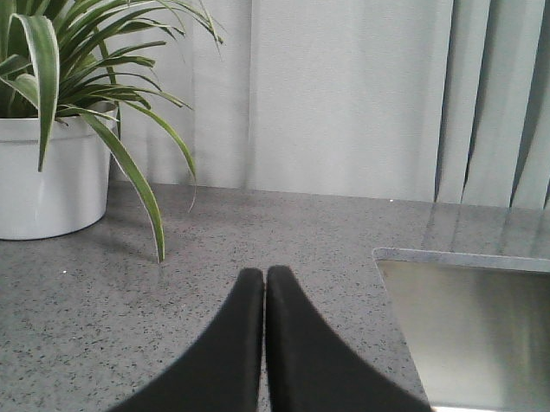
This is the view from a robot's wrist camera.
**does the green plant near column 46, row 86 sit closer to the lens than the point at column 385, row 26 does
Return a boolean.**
true

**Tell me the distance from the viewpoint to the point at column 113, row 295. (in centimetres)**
37.0cm

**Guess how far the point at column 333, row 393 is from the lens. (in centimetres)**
6.4cm

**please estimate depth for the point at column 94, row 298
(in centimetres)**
36.4cm

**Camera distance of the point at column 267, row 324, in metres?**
0.098m

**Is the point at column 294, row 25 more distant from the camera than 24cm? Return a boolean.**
true

